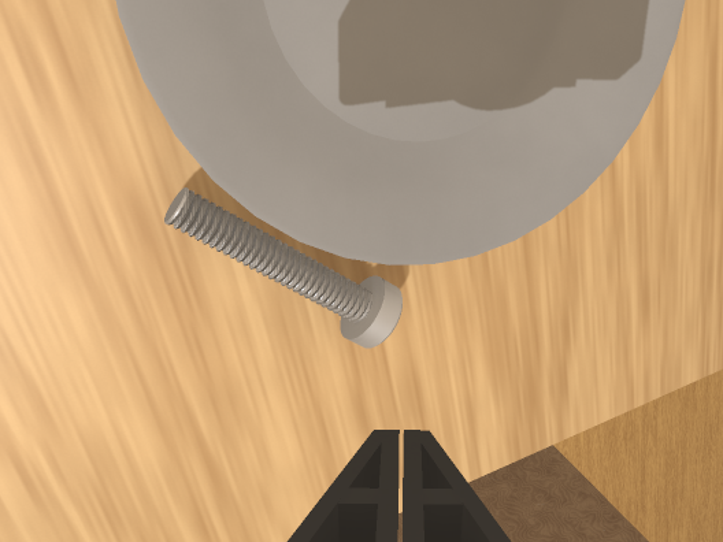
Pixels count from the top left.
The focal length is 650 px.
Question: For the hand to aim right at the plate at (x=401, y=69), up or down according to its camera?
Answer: Up

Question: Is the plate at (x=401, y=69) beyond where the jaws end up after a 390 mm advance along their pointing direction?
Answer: No

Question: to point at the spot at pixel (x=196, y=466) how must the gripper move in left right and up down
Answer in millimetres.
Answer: Left by 95 mm, then down by 131 mm

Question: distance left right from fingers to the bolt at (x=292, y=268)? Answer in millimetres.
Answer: Left by 45 mm

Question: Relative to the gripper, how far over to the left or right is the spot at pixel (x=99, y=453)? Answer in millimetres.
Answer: Left by 129 mm

